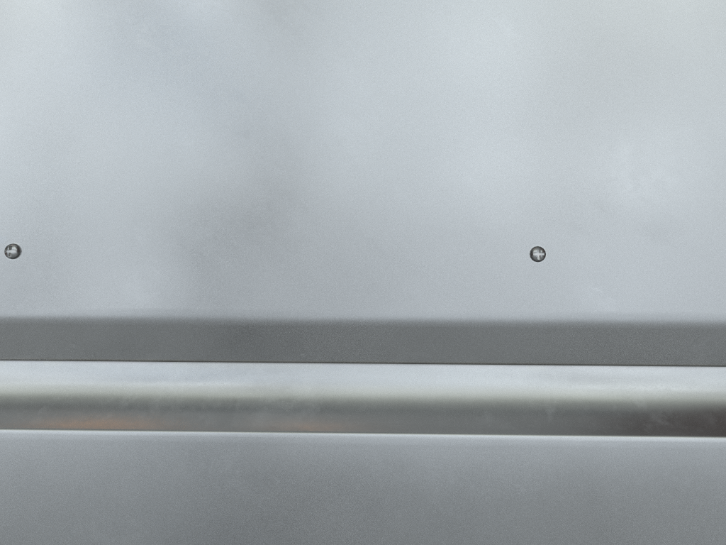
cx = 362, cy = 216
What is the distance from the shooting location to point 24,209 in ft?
1.13

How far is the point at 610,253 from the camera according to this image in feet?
1.10

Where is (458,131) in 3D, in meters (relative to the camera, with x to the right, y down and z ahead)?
(0.05, -0.05, 0.34)

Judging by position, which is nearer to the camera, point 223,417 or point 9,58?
point 223,417

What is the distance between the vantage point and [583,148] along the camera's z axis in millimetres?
341

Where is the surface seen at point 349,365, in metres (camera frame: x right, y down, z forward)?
(-0.01, 0.08, 0.34)

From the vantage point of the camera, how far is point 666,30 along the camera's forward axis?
35 cm

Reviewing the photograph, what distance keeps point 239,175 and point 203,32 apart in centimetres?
8

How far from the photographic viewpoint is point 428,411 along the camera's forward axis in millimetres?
329

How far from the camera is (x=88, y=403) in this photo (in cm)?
33

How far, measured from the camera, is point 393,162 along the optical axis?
1.12 ft

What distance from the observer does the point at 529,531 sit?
31 centimetres

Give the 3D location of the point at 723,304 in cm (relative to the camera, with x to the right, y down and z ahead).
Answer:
(19, 5, 33)

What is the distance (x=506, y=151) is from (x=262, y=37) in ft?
0.49

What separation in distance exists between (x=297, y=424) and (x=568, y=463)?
138 millimetres

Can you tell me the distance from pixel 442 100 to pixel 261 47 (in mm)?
105

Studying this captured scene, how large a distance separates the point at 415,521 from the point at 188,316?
16cm

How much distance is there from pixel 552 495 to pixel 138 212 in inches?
10.3

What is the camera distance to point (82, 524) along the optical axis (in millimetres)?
317
